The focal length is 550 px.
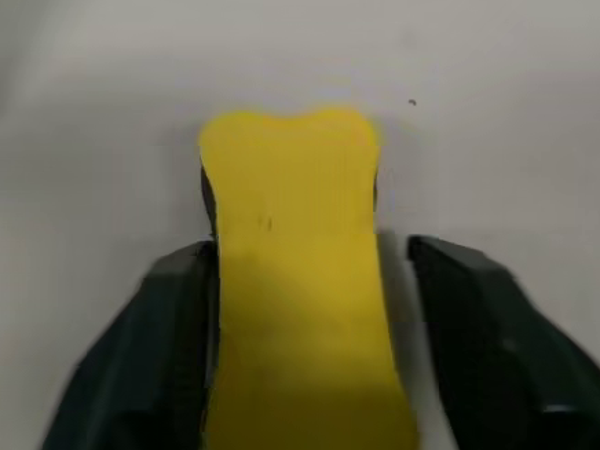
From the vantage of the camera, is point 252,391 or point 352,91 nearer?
point 252,391

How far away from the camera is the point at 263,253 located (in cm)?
9.4

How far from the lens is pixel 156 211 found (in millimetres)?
114

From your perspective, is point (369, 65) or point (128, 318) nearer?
point (128, 318)

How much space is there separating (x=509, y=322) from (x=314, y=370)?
0.031 m

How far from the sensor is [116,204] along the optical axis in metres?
0.113

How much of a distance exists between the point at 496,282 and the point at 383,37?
68 mm

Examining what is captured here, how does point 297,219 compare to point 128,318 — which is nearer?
point 128,318

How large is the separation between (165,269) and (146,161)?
38 millimetres

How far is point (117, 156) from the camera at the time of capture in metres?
0.115

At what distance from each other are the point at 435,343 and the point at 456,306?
12 mm

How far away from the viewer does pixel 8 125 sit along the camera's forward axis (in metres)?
0.113

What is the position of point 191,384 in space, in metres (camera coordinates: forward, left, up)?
(0.080, 0.016, -0.024)

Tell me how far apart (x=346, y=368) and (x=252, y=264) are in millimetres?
23

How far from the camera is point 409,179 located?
4.68 inches

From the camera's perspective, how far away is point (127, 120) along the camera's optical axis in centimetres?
11.6

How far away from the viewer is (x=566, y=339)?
75 mm

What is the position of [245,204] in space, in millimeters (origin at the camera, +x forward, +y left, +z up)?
(98, 10, 4)

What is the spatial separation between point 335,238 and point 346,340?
1.8 cm

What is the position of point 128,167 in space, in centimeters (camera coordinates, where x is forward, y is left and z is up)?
(11.5, 3.7, 1.3)

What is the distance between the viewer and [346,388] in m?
0.087
